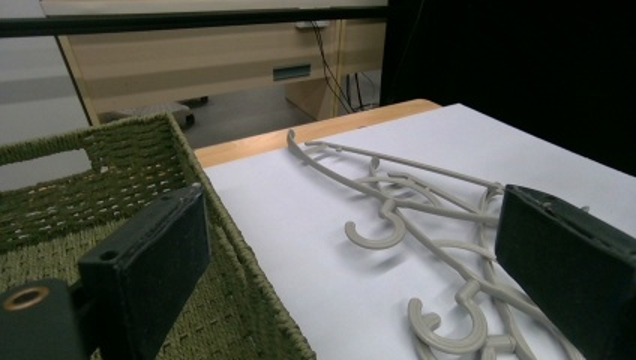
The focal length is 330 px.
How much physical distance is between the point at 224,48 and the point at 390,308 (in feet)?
4.488

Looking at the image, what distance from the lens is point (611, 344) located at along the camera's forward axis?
0.205 ft

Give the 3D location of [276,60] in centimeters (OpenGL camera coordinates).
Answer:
(-20.1, 56.9, -155.8)

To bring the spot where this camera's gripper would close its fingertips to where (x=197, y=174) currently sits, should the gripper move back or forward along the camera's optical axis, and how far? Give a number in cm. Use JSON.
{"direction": "forward", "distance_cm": 14.9}

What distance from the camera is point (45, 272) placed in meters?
0.305

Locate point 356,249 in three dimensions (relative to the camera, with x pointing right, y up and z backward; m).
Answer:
(0.041, -0.077, -0.359)

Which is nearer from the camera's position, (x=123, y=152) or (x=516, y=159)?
(x=123, y=152)

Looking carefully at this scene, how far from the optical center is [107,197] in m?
0.355

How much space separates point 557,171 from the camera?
0.509 m

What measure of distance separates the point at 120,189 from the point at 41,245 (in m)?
0.090

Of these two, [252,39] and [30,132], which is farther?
[252,39]

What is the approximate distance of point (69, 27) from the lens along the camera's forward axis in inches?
33.16

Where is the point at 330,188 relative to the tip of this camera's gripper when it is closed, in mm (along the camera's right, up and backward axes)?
(7, -5, -337)

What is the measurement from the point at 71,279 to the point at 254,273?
0.229 meters

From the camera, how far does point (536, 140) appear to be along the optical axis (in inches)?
23.44

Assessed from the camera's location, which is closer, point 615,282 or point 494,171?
point 615,282

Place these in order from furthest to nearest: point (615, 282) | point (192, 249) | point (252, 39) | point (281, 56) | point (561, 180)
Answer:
point (281, 56) → point (252, 39) → point (561, 180) → point (192, 249) → point (615, 282)

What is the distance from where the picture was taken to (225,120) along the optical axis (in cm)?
194.4

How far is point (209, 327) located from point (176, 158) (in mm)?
195

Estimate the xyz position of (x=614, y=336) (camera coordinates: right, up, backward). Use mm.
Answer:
(57, -30, -62)

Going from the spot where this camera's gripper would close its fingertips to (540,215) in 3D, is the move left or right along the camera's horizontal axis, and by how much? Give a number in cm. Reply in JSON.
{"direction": "right", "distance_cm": 4.3}

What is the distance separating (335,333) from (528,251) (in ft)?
0.759

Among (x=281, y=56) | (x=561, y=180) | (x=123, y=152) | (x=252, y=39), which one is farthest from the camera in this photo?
(x=281, y=56)

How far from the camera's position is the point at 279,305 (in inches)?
6.50

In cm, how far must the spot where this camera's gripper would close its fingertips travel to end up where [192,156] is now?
20.1

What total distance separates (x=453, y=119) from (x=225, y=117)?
1.587 m

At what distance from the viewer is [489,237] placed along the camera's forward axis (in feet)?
1.258
